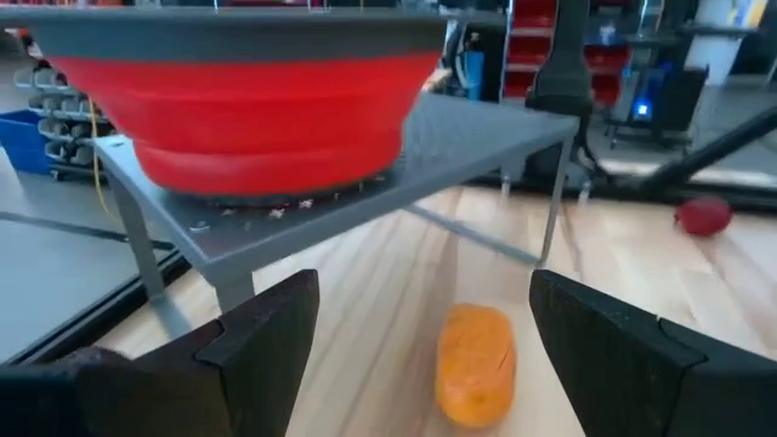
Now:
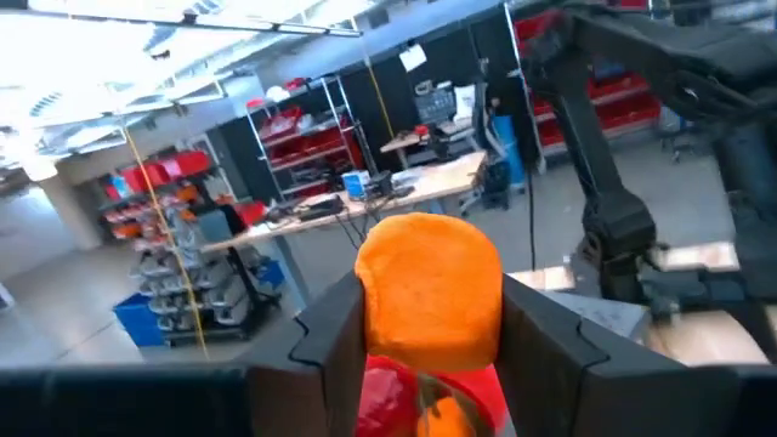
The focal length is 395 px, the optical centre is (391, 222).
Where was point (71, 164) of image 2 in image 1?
out of view
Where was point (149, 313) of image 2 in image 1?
[37, 135]
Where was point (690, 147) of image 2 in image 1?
[627, 139]
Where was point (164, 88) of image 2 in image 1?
out of view
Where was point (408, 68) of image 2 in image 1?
out of view
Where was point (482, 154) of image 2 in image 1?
[447, 72]
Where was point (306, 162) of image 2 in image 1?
hidden
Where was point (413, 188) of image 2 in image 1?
hidden
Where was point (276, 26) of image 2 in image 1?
out of view
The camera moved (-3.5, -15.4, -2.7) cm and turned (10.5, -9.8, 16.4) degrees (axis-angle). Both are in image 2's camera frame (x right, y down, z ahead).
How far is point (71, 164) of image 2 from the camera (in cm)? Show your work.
In image 1: out of view, so can't triangulate
Estimated depth ≈ 464.9 cm
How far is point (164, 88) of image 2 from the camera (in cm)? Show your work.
In image 1: out of view, so can't triangulate
Estimated depth ≈ 472.6 cm
